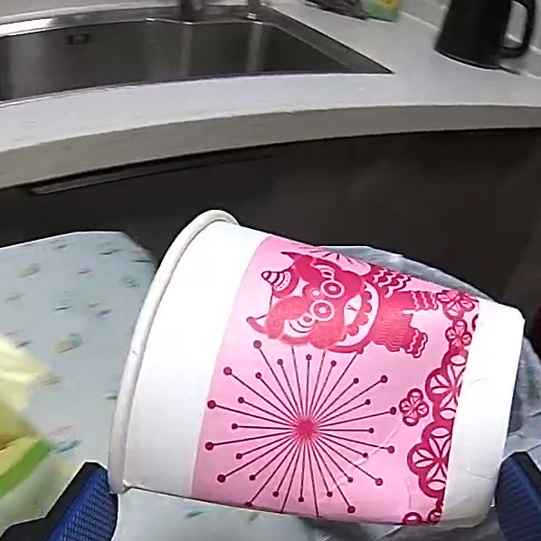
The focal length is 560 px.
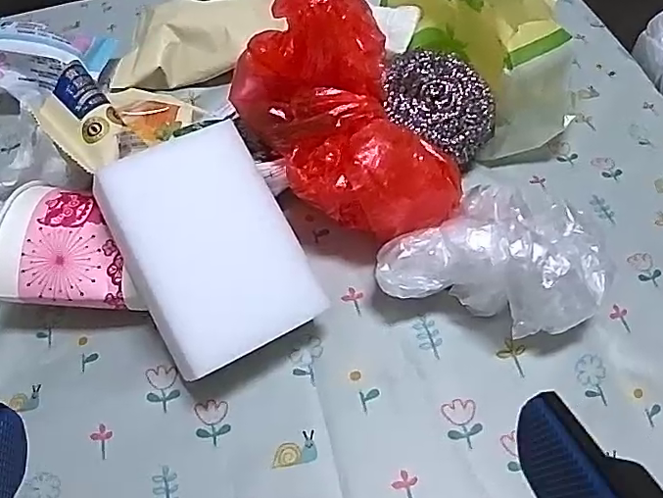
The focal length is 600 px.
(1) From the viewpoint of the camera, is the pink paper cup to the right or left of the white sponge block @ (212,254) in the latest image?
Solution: left
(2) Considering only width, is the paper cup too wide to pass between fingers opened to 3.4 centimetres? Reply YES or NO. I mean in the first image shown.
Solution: YES
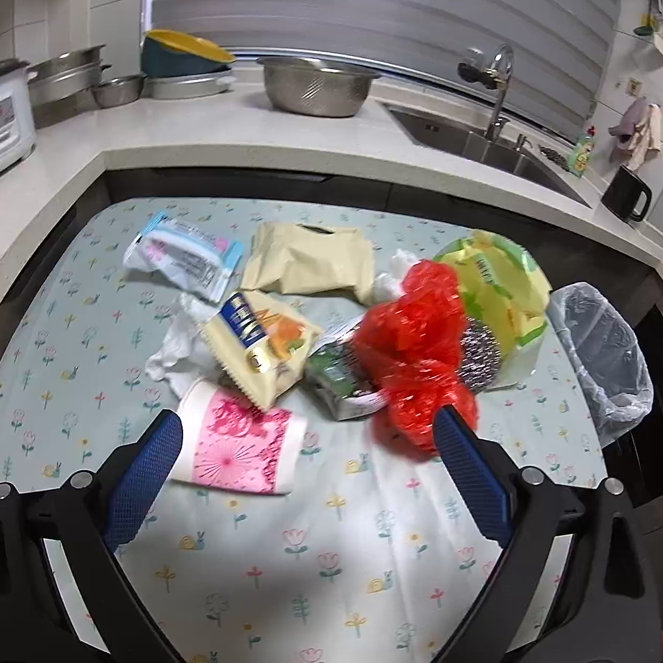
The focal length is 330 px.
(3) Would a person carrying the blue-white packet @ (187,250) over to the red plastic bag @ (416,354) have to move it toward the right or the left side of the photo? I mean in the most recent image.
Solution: right
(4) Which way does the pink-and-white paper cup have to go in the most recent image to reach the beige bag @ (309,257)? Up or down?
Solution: up
